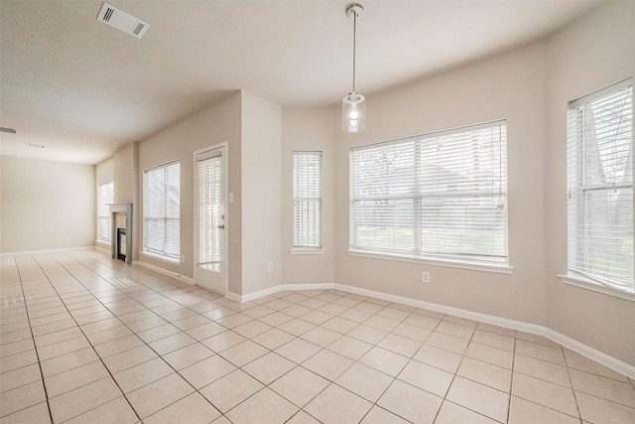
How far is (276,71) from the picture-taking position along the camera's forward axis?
9.84 feet

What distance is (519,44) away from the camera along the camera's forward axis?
251 centimetres

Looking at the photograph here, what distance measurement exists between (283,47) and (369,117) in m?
1.56

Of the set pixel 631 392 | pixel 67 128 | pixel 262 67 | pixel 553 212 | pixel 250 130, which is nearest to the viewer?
pixel 631 392

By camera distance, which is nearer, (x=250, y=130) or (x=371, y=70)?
(x=371, y=70)

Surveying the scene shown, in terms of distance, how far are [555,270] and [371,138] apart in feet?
8.07

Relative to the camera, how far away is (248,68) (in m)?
2.92

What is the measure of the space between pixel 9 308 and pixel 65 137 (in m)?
3.80

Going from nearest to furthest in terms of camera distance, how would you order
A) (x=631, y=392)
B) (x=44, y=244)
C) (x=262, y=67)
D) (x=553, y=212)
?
(x=631, y=392)
(x=553, y=212)
(x=262, y=67)
(x=44, y=244)

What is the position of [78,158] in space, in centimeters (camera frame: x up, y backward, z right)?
(156, -748, -693)

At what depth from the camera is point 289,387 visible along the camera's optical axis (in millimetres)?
1769

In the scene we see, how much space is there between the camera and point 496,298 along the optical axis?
270 centimetres

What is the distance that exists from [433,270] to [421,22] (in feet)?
8.32

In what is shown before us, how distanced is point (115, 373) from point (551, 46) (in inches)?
182

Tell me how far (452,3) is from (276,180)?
279 centimetres

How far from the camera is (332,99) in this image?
374 centimetres

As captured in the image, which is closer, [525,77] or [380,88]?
[525,77]

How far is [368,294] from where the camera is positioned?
3637 millimetres

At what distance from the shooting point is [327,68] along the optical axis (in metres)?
2.90

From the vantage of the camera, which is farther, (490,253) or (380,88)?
(380,88)

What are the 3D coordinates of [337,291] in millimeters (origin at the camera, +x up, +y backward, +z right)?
(-1195, -3879, 306)

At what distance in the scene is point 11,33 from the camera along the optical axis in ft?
7.52

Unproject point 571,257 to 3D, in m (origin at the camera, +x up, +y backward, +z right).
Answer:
(-0.41, -2.29, 2.26)
